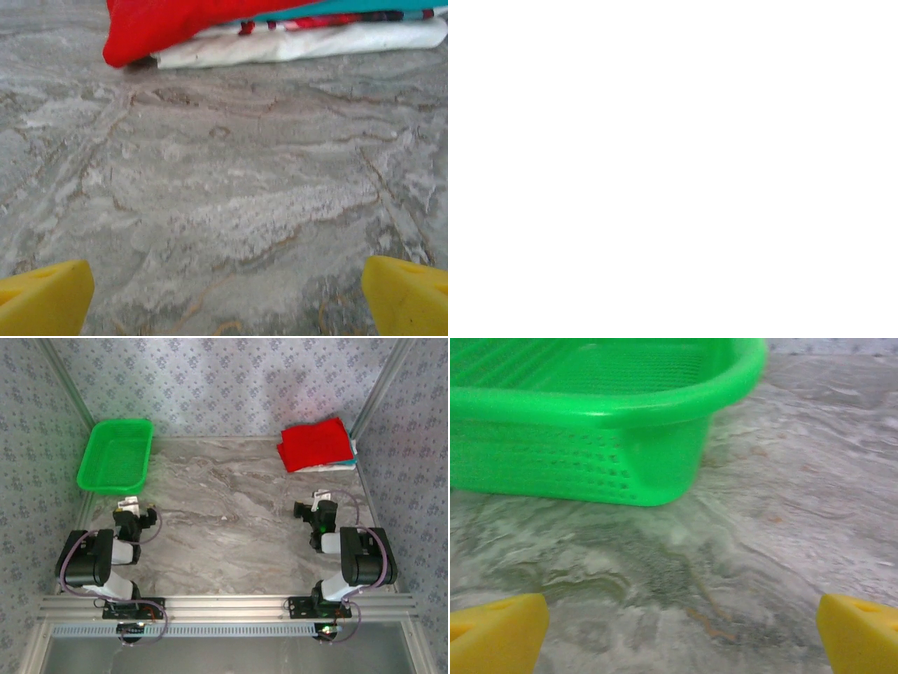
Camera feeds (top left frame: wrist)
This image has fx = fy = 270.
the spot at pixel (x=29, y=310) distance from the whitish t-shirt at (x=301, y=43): 24.7cm
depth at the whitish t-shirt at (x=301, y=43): 23.4cm
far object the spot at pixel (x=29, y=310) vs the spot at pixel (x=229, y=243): The spot at pixel (x=229, y=243)
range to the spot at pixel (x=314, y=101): 21.1cm
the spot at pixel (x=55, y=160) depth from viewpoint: 17.6cm
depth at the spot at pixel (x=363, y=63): 24.1cm
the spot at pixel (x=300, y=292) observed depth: 13.1cm
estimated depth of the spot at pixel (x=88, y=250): 14.2cm
